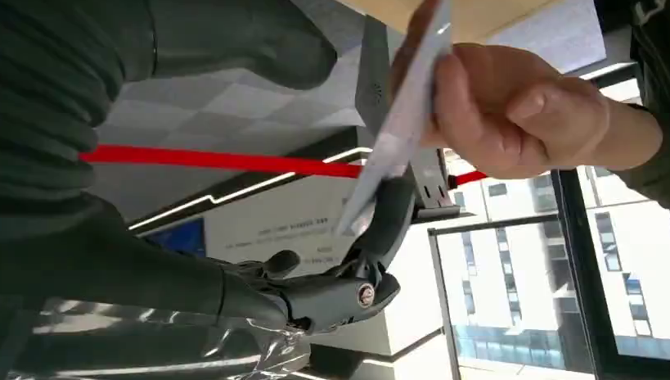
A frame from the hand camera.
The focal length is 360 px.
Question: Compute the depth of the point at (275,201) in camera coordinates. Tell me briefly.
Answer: Depth: 4.06m.

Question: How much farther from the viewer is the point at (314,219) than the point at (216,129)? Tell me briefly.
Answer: Depth difference is 0.80m.

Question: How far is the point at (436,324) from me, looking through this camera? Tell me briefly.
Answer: Somewhere near 3.49m.

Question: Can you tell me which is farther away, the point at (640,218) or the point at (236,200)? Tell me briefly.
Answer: Probably the point at (236,200).

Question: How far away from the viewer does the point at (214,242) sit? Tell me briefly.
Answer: 4.93m.

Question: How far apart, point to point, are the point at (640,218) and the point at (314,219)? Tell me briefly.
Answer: Close to 2.69m.

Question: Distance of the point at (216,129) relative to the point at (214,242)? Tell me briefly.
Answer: roughly 2.52m

